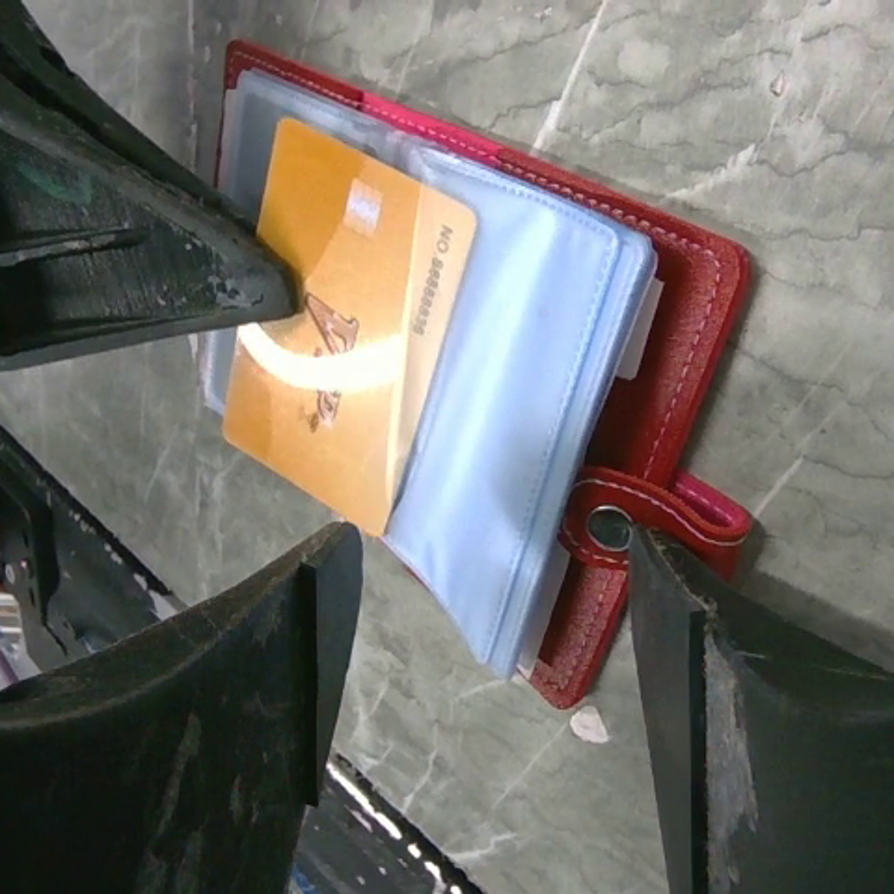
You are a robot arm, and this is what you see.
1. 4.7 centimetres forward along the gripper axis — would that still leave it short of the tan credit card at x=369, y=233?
Yes.
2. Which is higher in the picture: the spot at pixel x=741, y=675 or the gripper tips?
In the picture, the gripper tips appear higher than the spot at pixel x=741, y=675.
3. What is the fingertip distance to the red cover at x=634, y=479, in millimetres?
From the fingertips, the distance to the red cover at x=634, y=479 comes to 28 millimetres.
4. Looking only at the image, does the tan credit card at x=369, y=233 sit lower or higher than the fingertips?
The tan credit card at x=369, y=233 is higher in the image.
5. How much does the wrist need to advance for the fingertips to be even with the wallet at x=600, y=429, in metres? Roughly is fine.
Projected onto the approach axis, the distance from the fingertips to the wallet at x=600, y=429 comes to 0.02 metres.
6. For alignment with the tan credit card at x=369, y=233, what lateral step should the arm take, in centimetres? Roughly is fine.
The lateral offset of the tan credit card at x=369, y=233 from the gripper fingertips is 3 centimetres to the left.
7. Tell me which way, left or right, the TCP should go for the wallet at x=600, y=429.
Compared with the jaws, the wallet at x=600, y=429 is off to the right.
